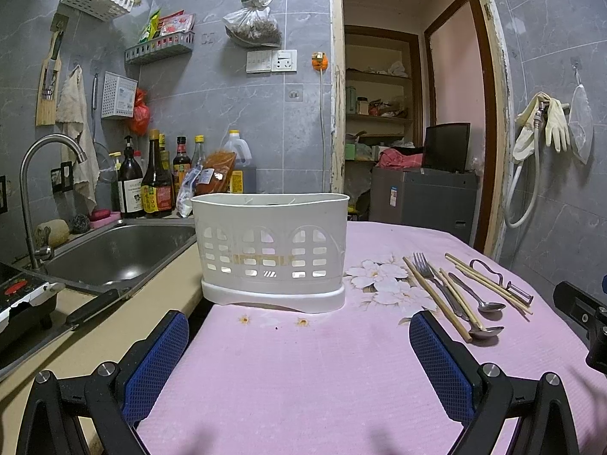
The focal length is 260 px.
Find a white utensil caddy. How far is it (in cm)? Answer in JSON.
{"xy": [271, 248], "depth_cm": 28.1}
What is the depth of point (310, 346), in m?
0.240
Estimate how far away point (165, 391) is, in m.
0.170
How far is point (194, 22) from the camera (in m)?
0.698
